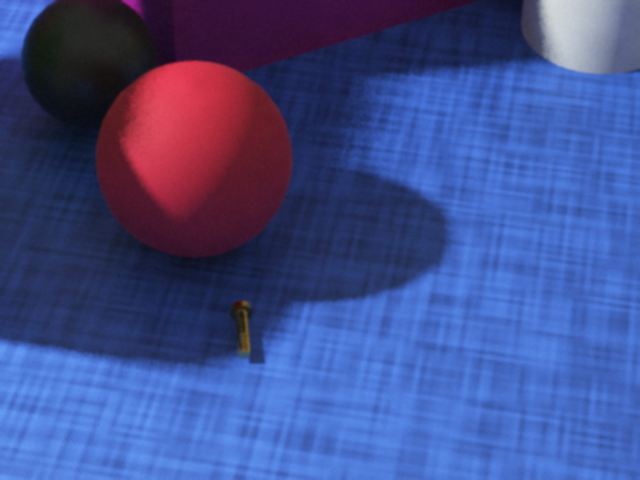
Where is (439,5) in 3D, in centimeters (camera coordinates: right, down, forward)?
(4.9, -9.7, 66.9)

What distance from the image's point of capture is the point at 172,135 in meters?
0.519

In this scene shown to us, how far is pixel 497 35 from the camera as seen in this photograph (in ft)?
2.167

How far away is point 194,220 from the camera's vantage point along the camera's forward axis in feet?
1.725

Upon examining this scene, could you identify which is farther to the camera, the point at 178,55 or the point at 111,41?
the point at 178,55

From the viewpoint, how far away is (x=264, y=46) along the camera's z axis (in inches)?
25.10

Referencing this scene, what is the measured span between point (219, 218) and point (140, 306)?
0.045 meters

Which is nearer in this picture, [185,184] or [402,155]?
[185,184]

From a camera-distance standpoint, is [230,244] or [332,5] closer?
[230,244]

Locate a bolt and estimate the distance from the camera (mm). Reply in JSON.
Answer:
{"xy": [241, 318], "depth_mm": 536}

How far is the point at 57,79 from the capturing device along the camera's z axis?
1.908 ft

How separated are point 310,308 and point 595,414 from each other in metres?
0.102

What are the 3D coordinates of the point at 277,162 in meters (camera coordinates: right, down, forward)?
(-0.014, -0.026, 0.534)

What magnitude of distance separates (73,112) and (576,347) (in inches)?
7.90

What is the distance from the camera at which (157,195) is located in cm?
52.2

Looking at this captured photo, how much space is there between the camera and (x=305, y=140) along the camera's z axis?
61.1 centimetres

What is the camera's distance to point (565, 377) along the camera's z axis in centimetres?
52.6

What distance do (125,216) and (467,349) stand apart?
12.2 cm
